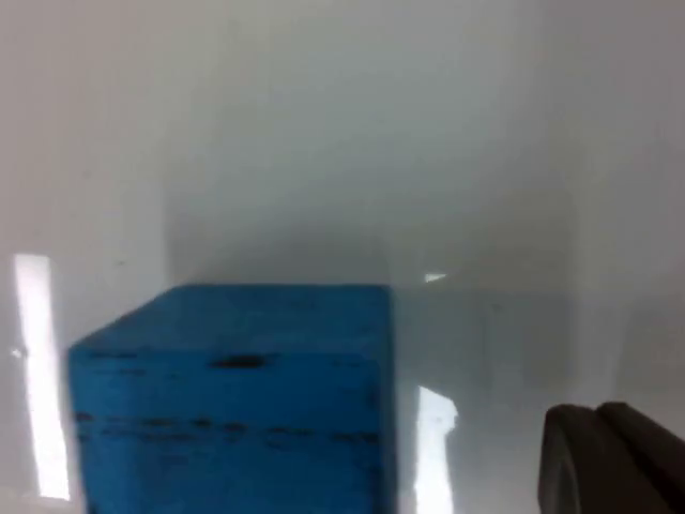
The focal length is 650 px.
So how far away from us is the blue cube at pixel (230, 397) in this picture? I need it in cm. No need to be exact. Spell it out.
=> ten centimetres
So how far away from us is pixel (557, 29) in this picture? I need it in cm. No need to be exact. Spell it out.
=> thirteen centimetres
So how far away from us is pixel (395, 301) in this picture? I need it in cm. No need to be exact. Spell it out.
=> fifteen centimetres
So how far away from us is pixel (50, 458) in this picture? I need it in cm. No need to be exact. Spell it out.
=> seventeen centimetres
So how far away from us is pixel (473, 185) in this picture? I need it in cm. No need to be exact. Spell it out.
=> fourteen centimetres
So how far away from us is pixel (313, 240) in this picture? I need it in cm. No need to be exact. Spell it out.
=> fifteen centimetres
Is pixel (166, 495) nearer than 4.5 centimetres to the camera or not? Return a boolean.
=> false
